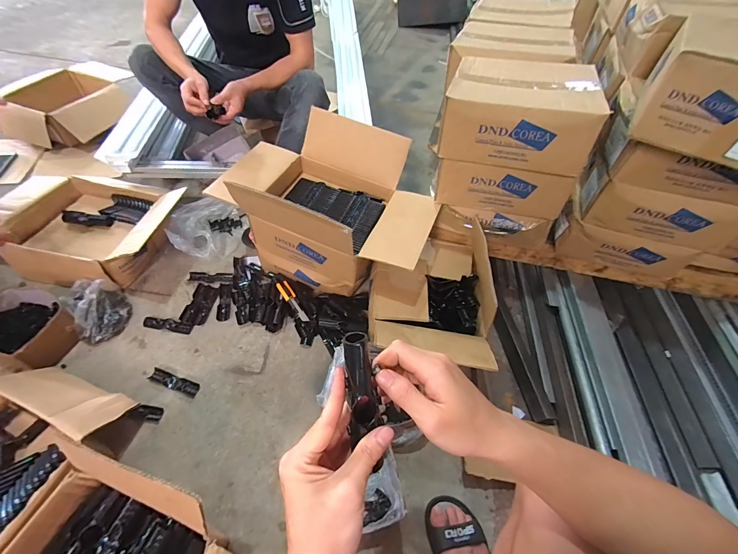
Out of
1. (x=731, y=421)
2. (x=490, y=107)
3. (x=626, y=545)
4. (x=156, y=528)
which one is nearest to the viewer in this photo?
(x=626, y=545)

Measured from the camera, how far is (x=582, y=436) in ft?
2.560

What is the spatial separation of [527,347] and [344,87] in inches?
48.13

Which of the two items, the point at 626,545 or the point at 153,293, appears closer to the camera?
the point at 626,545

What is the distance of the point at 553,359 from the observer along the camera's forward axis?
35.08 inches

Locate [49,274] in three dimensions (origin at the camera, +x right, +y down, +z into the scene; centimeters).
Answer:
(-89.8, -0.6, 93.5)

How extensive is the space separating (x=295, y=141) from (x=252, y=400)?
76.0 cm

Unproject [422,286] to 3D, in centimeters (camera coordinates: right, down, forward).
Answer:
(14.2, 2.4, 88.9)

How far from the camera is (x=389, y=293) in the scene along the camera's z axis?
87.9cm

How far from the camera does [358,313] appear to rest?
3.170ft

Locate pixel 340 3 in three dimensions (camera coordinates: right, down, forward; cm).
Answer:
(-17.6, -167.4, 203.3)

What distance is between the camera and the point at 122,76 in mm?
1561

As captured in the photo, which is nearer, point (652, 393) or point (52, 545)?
point (52, 545)

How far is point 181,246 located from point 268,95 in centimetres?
58.5

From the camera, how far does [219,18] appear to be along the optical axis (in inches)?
40.00

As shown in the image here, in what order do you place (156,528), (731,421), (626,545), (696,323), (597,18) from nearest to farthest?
(626,545), (156,528), (731,421), (696,323), (597,18)

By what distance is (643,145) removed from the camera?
0.648 m

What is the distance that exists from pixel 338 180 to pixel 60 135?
1.198 meters

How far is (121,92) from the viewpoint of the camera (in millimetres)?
1467

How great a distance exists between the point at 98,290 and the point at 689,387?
60.26 inches

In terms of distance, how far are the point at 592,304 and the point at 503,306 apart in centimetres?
25.8

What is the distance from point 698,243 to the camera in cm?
83.5

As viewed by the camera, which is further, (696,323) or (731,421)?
(696,323)
